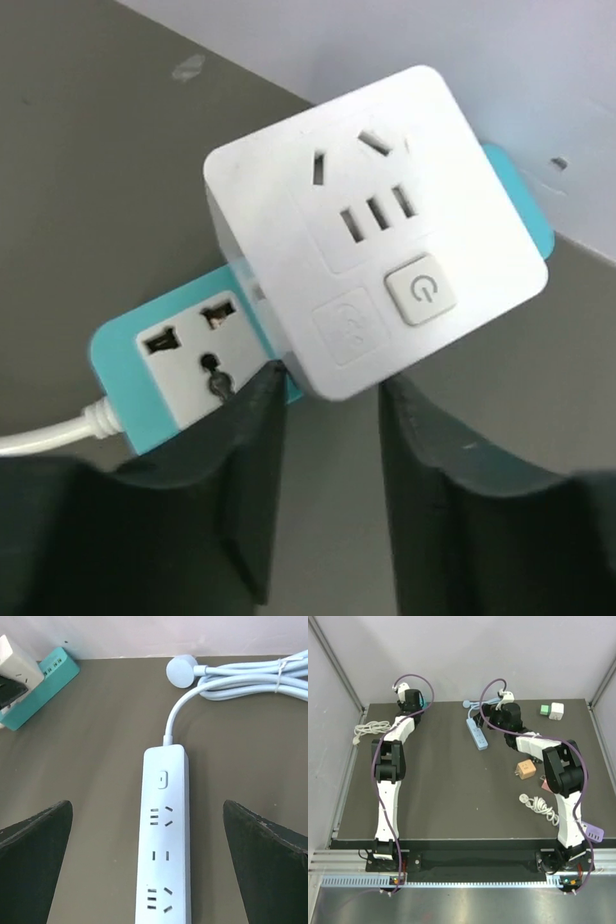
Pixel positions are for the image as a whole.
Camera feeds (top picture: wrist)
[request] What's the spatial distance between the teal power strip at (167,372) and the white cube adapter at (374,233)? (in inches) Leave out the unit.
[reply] 3.3
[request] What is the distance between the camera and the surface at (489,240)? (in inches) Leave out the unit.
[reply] 4.3
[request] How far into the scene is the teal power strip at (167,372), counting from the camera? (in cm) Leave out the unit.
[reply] 15.7
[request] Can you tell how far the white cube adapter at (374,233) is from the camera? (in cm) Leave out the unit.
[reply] 10.6
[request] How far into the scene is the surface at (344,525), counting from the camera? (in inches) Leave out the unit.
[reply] 7.1
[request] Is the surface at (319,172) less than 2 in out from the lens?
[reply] no
